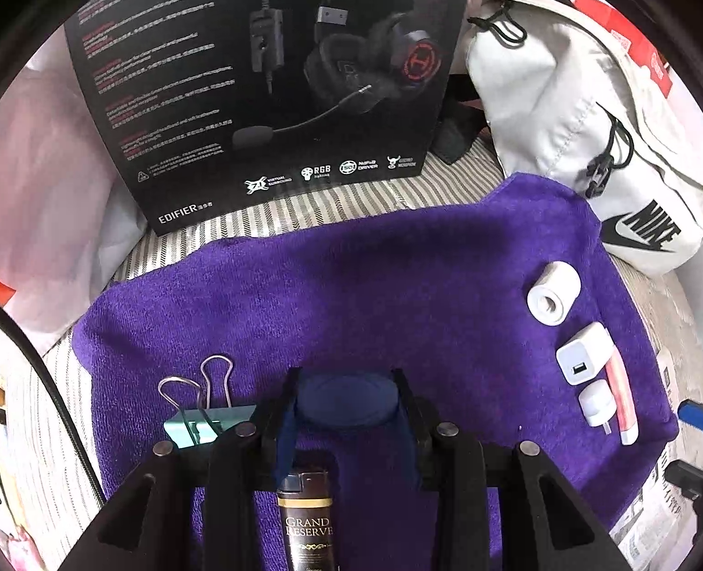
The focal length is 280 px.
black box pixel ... (259, 103)
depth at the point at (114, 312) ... 10 centimeters.
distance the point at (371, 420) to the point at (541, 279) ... 13 centimeters.
